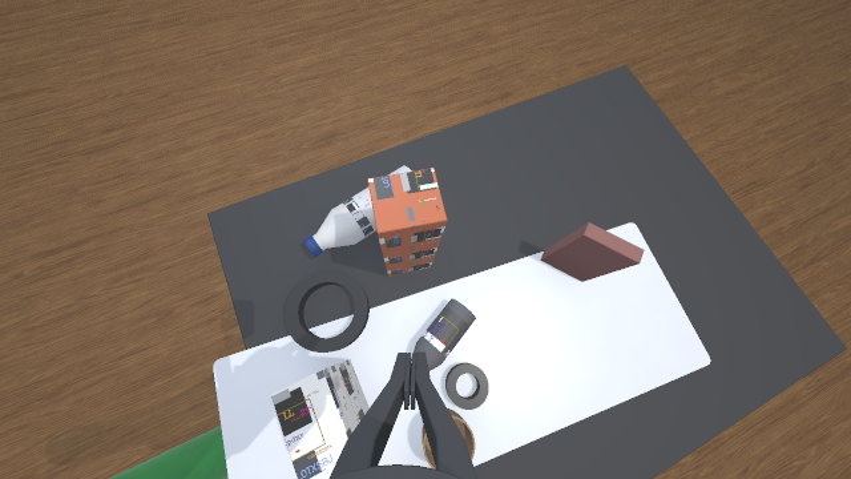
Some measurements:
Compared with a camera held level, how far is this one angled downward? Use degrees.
72
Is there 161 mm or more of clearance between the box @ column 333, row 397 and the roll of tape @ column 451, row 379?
no
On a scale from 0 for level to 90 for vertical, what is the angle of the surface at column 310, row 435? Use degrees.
0
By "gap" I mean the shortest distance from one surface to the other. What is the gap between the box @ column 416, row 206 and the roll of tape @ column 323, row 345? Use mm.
41
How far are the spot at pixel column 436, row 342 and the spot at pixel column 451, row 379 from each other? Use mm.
58
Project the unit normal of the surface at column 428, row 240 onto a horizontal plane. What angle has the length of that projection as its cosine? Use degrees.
0
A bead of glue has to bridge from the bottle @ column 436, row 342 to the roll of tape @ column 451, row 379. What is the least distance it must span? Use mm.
17
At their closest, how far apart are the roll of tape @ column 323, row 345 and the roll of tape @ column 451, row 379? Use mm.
133
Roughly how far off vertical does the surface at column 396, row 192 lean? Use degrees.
90
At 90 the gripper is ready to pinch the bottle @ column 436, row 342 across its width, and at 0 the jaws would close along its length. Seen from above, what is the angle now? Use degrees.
50
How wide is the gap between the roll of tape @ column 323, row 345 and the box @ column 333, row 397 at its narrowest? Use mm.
17
